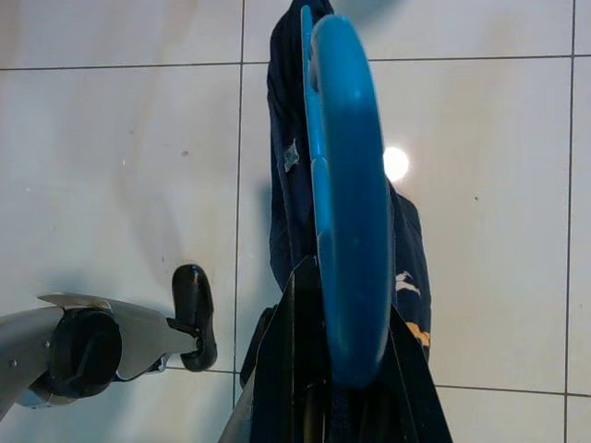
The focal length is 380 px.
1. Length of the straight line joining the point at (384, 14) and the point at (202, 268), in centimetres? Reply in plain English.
Close to 56.8 cm.
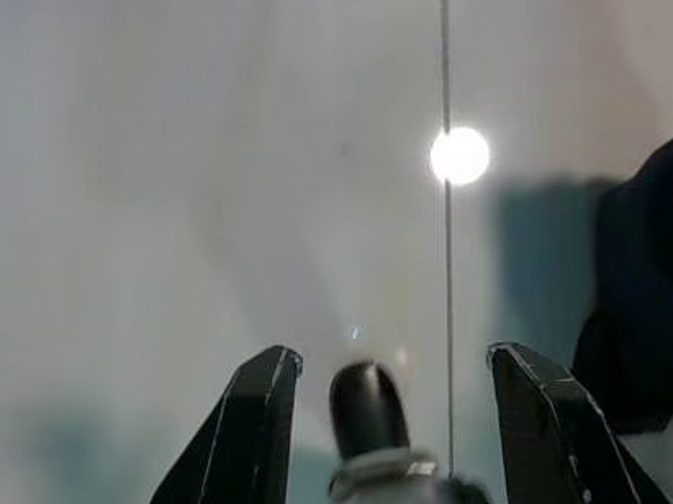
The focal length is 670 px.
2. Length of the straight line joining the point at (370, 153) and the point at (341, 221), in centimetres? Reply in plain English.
Close to 7.3 cm.
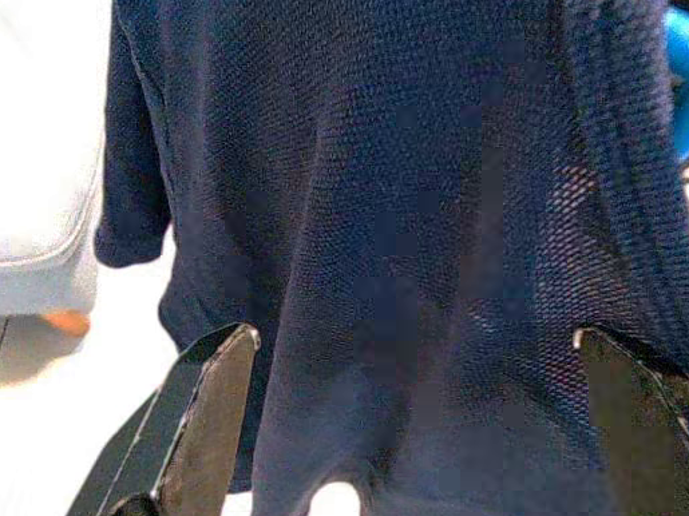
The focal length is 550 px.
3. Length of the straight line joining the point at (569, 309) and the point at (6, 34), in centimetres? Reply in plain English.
Close to 79.8 cm.
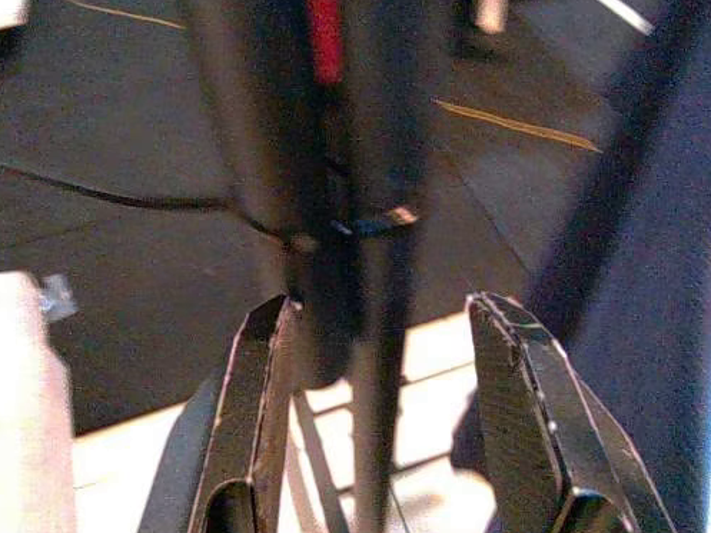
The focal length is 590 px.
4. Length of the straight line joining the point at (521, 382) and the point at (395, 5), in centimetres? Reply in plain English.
Close to 5.4 cm.
